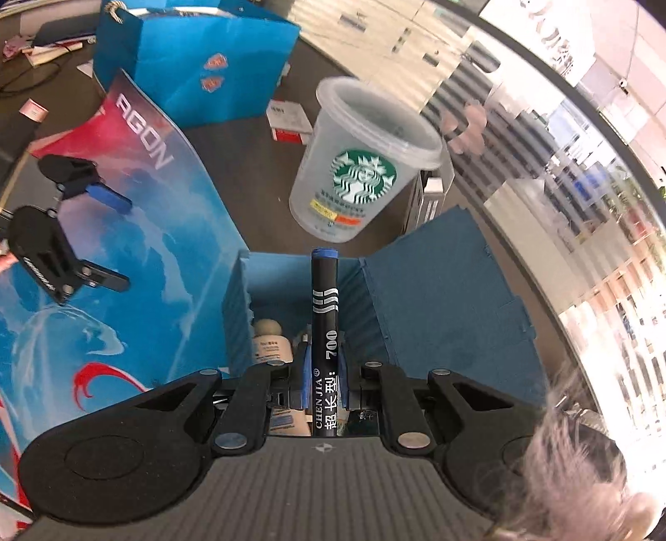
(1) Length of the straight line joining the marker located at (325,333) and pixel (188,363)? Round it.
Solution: 8 inches.
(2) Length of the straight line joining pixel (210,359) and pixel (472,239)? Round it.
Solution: 10 inches.
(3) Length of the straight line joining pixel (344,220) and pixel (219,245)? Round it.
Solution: 6 inches.
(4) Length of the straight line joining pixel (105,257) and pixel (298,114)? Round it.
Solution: 19 inches.
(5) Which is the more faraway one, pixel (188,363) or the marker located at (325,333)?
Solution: Pixel (188,363).
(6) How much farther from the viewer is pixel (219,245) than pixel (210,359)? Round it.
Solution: 3 inches.
